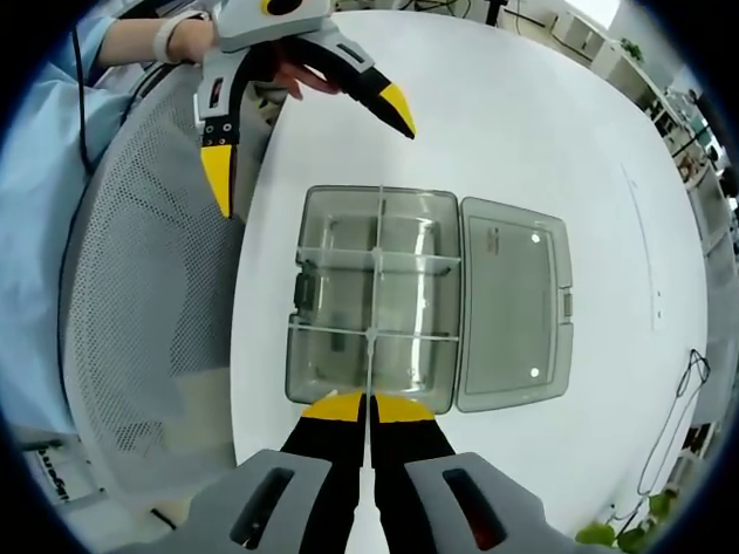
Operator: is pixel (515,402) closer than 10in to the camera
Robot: Yes
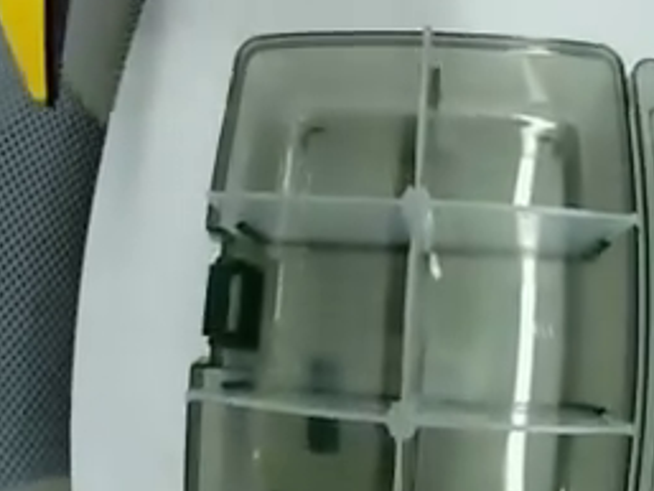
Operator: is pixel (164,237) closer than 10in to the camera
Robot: Yes
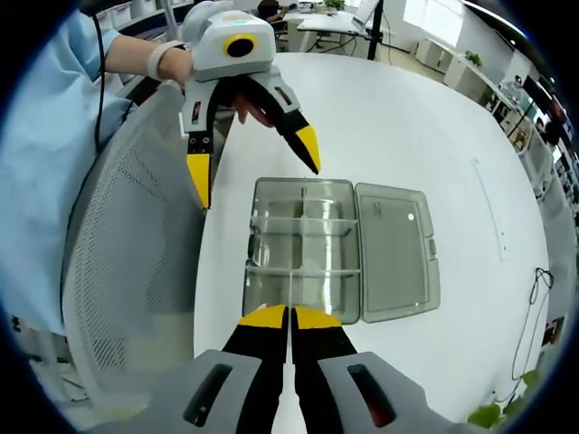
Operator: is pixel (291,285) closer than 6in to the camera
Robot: No
